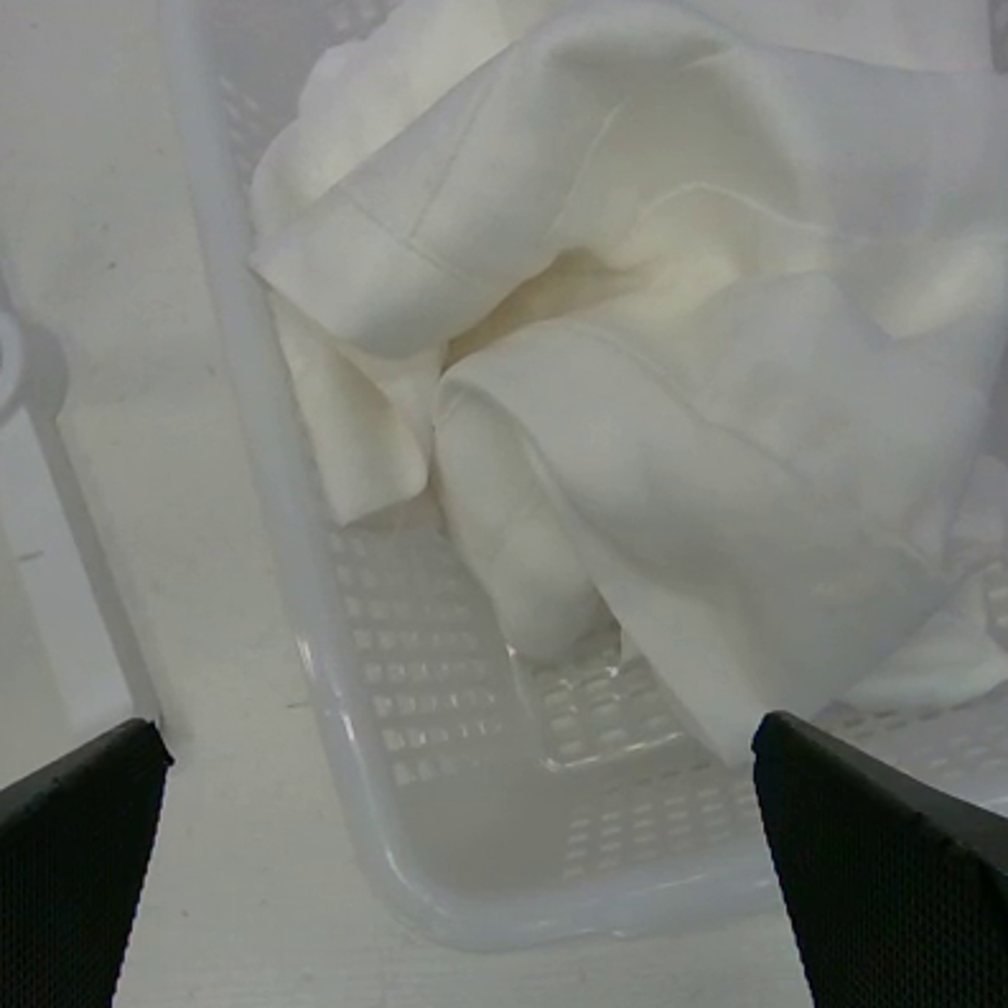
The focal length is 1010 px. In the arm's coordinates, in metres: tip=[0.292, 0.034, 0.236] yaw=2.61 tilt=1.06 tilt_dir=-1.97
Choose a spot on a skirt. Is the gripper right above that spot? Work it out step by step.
Skirt: at (703, 350)
Where the gripper would land: (614, 740)
Gap right in the picture: about 0.038 m
Gap up in the picture: about 0.094 m
Picture right, in the arm's axes = (cos(yaw), sin(yaw)) = (cos(2.61), sin(2.61)) = (-0.862, 0.507)
Picture up, in the arm's axes = (-sin(yaw), cos(yaw)) = (-0.507, -0.862)
Move = gap right * picture right + gap up * picture up = 0.038 * (-0.862, 0.507) + 0.094 * (-0.507, -0.862) = (-0.080, -0.062) m
Target = tip + move = (0.292, 0.034) + (-0.080, -0.062) = (0.212, -0.028) m
Length of the move = sqrt((-0.080)^2 + (-0.062)^2) = 0.101 m
Lined up (within 0.02 m)? 0.101 >= 0.02, so no
